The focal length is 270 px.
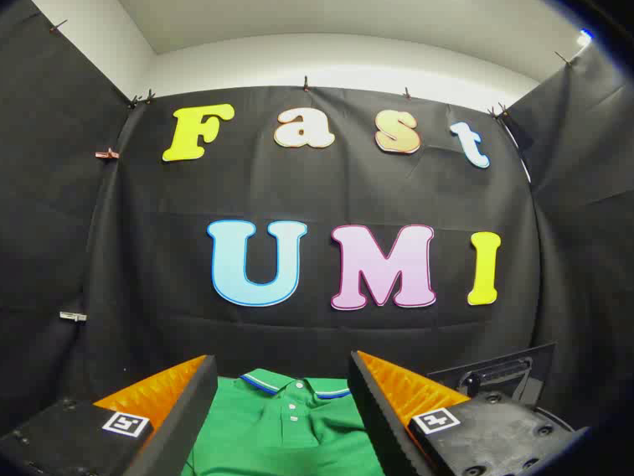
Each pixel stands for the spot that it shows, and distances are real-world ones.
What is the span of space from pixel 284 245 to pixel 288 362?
1.470 ft

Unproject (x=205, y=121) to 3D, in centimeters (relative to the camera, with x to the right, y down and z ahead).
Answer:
(-45.7, -57.4, 97.2)

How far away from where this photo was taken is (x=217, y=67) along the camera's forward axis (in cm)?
127.5

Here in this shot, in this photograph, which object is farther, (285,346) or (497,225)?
(497,225)

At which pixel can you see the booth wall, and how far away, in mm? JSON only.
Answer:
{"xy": [327, 324], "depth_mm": 830}

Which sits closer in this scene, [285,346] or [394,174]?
[285,346]

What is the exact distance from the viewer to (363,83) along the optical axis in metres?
1.194

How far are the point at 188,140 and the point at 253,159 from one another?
30.1cm

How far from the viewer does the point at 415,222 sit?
934 mm

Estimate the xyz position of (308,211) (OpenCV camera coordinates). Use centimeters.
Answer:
(-2.8, -10.3, 91.6)

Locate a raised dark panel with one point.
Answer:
[500, 375]

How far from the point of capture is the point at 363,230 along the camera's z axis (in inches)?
36.02

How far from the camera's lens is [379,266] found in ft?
2.913

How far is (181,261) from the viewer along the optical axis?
2.736 feet

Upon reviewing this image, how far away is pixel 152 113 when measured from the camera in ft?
3.172

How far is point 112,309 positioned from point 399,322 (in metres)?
1.025

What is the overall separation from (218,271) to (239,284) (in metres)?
0.090

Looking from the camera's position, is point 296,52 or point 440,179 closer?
point 440,179

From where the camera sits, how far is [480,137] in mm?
1075
